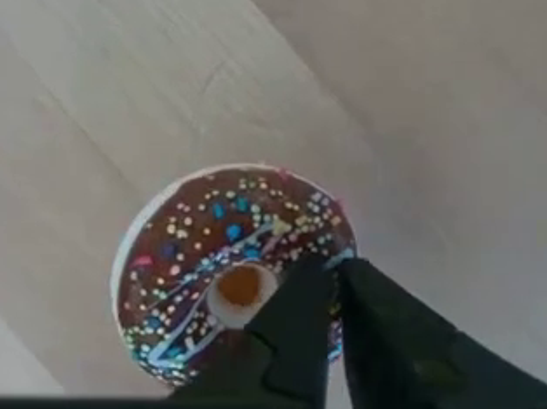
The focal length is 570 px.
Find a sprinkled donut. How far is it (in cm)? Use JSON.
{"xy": [241, 218], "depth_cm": 10.6}
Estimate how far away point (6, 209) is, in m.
0.137
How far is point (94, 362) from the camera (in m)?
0.141
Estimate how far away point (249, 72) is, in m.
0.124
